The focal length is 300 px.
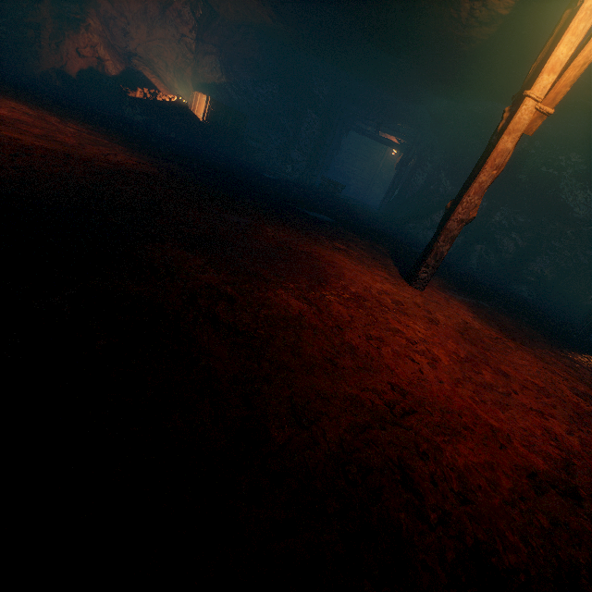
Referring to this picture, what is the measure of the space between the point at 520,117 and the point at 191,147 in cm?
976

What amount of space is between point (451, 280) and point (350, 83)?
11.8 meters

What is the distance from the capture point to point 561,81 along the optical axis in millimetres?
3596

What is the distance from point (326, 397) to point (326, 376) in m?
0.20

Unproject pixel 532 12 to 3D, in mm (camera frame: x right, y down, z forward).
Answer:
(4270, -5122, 5348)

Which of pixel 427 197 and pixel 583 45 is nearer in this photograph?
pixel 583 45

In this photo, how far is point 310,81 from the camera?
1428 cm

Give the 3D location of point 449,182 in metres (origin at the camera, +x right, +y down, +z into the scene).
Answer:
(6.92, -5.12, 13.38)

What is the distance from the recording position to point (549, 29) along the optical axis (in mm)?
5566

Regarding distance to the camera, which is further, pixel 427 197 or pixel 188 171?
pixel 427 197

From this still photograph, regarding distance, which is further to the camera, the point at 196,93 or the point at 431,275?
the point at 196,93

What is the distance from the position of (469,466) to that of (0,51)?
46.5 ft

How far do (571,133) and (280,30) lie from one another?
10.6 meters

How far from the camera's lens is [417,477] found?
1.42 metres

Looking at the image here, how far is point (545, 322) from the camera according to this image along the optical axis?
680 centimetres

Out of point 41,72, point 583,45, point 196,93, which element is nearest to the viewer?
point 583,45

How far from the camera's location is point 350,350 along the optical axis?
225 cm

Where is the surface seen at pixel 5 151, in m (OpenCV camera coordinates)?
(-2.72, -1.35, 2.77)

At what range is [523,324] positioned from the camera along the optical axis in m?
5.71

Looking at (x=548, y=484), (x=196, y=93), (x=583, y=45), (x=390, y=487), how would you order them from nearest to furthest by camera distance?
(x=390, y=487)
(x=548, y=484)
(x=583, y=45)
(x=196, y=93)

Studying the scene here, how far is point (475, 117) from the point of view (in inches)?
417

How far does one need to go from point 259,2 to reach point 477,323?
39.0ft

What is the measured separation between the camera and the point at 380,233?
8.51 meters
